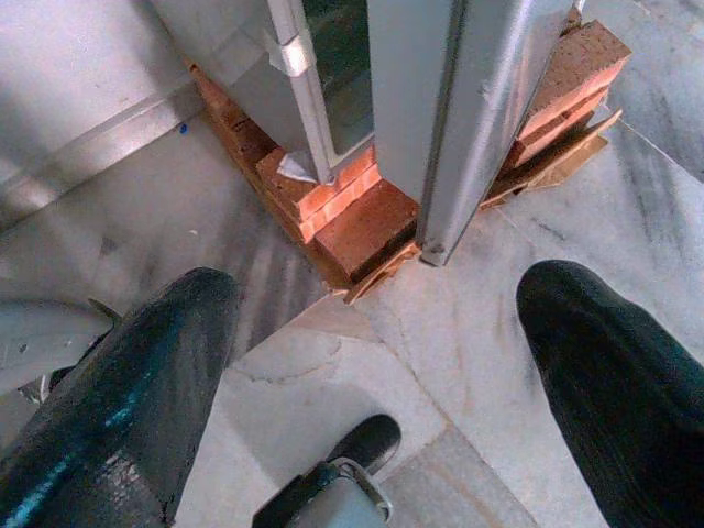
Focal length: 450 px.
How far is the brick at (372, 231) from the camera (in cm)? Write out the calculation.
Physical size ~ 10.3 cm
Endpoints: (350, 205), (391, 253)
Size in pixels = sqrt((391 - 350)**2 + (253 - 205)**2) = 63 px
Depth = focal length * physical size / size in pixels = 450 * 10.3 / 63 = 73.6 cm
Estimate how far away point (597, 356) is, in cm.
7.4
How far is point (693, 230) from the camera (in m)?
0.755
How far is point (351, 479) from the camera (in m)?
0.363
